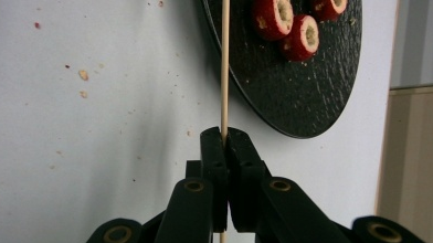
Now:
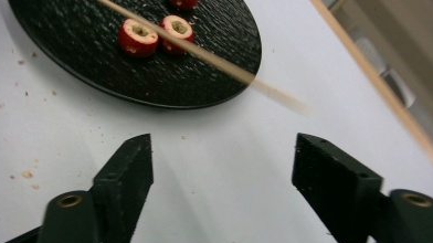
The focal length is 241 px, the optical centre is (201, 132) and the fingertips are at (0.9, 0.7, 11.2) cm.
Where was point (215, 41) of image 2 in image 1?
[316, 69]
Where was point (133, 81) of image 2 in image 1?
[241, 55]
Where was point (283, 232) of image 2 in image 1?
out of view
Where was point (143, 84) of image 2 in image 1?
[247, 66]
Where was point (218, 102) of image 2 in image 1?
[287, 133]
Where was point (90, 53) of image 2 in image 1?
out of view
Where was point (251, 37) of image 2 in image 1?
[343, 89]
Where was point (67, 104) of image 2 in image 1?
[166, 27]
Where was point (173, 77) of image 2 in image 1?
[269, 78]
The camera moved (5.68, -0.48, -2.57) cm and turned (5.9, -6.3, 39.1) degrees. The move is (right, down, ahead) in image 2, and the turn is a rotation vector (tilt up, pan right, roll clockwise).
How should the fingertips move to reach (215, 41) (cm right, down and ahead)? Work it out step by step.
Match in image 1: (316, 69)
Lens distortion: small
Without the rotation = (316, 69) rotated by (-5.9, 6.3, -39.1) degrees = (284, 24)
Parallax in x = 284 - 215 = 69 px
Pixels from centre = 284 - 201 = 83 px
Depth = (focal length × move right - pixels from centre × move ahead) / parallax = (241 × 5.68 - 83 × (-2.57)) / 69 = (1368.88 - (-213.31)) / 69 = 1582.19 / 69 = 22.9 cm
Right of the camera = (x - centre x) × depth / focal length = (215 - 201) × 22.9 / 241 = 1.3 cm
Down from the camera = (y - centre y) × depth / focal length = (41 - 132) × 22.9 / 241 = -8.6 cm
From the fingertips = (right, down, depth) - fingertips = (1.3, -8.6, 22.9) - (0.9, 0.7, 11.2) = (0.4, -9.3, 11.7) cm
Between the fingers? no
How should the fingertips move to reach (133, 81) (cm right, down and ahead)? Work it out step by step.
Match in image 1: (241, 55)
Lens distortion: small
Without the rotation = (241, 55) rotated by (-5.9, 6.3, -39.1) degrees = (216, 63)
Parallax in x = 216 - 133 = 83 px
Pixels from centre = 216 - 201 = 15 px
Depth = (focal length × move right - pixels from centre × move ahead) / parallax = (241 × 5.68 - 15 × (-2.57)) / 83 = (1368.88 - (-38.55)) / 83 = 1407.43 / 83 = 17.0 cm
Right of the camera = (x - centre x) × depth / focal length = (133 - 201) × 17.0 / 241 = -4.8 cm
Down from the camera = (y - centre y) × depth / focal length = (81 - 132) × 17.0 / 241 = -3.6 cm
From the fingertips = (right, down, depth) - fingertips = (-4.8, -3.6, 17.0) - (0.9, 0.7, 11.2) = (-5.7, -4.3, 5.8) cm
Between the fingers? no
